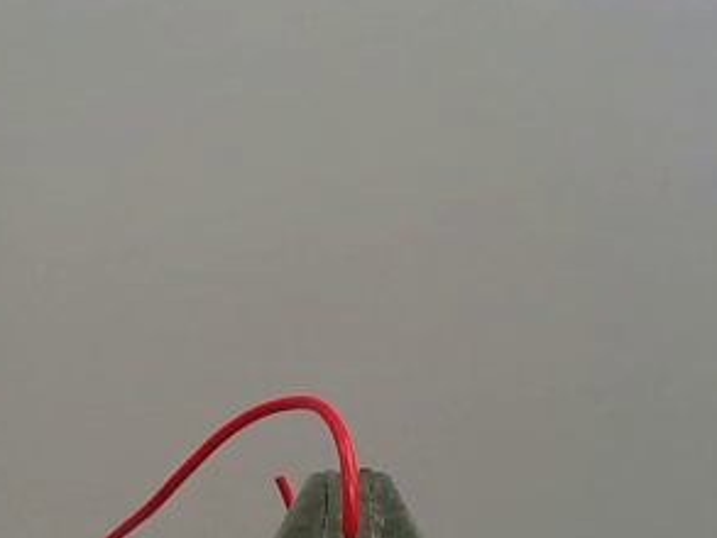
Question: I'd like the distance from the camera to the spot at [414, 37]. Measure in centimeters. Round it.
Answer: Estimated at 49 cm.

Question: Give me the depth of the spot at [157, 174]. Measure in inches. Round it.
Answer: Somewhere near 21 in.

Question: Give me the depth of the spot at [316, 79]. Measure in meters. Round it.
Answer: Roughly 0.51 m from the viewpoint.

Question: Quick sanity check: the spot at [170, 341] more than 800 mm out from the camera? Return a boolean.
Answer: false

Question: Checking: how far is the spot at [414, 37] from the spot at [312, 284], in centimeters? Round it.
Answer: I'd say 14 cm.

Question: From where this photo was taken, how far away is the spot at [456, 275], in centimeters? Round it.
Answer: The spot at [456, 275] sits about 51 cm away.

